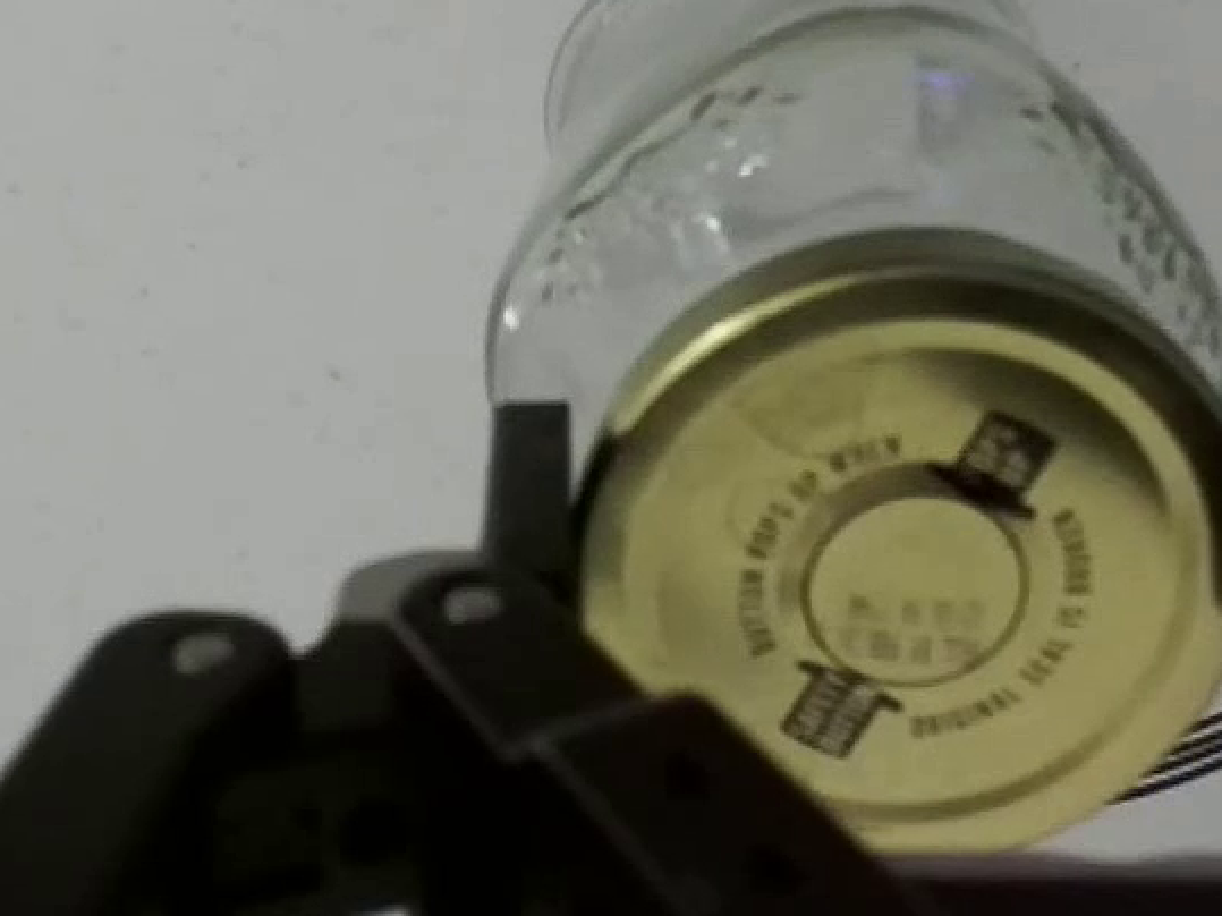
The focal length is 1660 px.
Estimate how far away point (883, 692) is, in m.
0.165
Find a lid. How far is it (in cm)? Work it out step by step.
Location: (910, 495)
Opposite edges: (661, 343), (1200, 711)
Apparent span = sqrt((1200 - 661)^2 + (711 - 343)^2) = 653 px
True span: about 6.4 cm
Depth = focal length * true span / apparent span = 1660 * 6.4 / 653 = 16.3 cm
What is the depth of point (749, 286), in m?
0.159
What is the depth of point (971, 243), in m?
0.157
